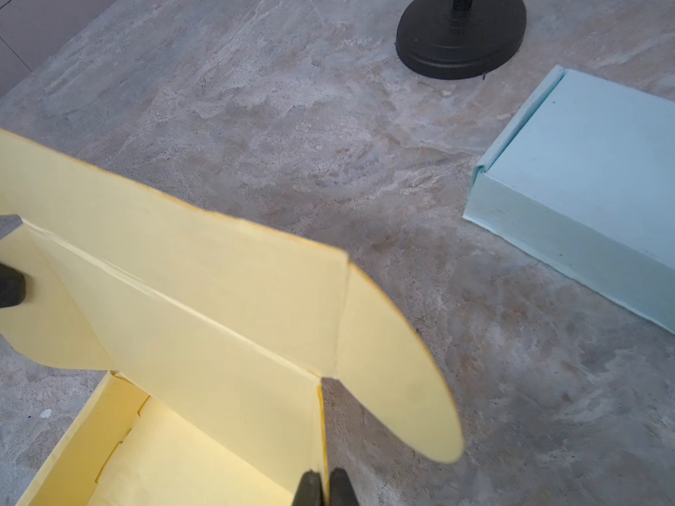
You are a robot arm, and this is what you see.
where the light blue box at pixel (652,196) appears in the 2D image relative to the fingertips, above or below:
Above.
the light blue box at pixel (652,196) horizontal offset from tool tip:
Right 19.0 cm.
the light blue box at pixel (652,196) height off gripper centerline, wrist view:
Up 5.2 cm.
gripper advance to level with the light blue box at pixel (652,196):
12.8 cm.
